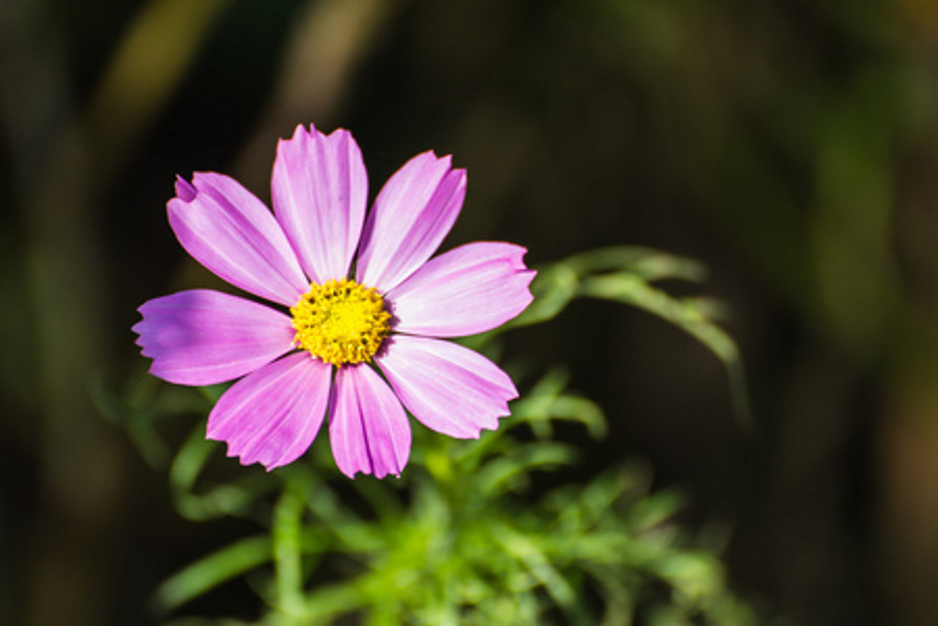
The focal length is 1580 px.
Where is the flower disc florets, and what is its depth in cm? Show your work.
Position in the image: (340, 322)
Opposite edges: (294, 318), (388, 326)
Size in pixels = √((388 − 294)² + (326 − 318)²) = 94 px
True size ≈ 1.7 cm
Depth = focal length × true size ÷ size in pixels = 1580 × 1.7 ÷ 94 = 28.6 cm
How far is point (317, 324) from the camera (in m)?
0.292
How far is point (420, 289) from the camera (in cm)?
29.4
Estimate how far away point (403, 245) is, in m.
0.291
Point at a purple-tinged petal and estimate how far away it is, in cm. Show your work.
Position in the image: (209, 336)
Opposite edges: (136, 332), (292, 336)
Size in pixels = √((292 − 136)² + (336 − 332)²) = 156 px
True size ≈ 2.7 cm
Depth = focal length × true size ÷ size in pixels = 1580 × 2.7 ÷ 156 = 27.3 cm
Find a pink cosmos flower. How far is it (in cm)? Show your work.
Position in the image: (334, 309)
Opposite edges: (142, 305), (517, 314)
Size in pixels = √((517 − 142)² + (314 − 305)²) = 375 px
True size ≈ 6.7 cm
Depth = focal length × true size ÷ size in pixels = 1580 × 6.7 ÷ 375 = 28.2 cm
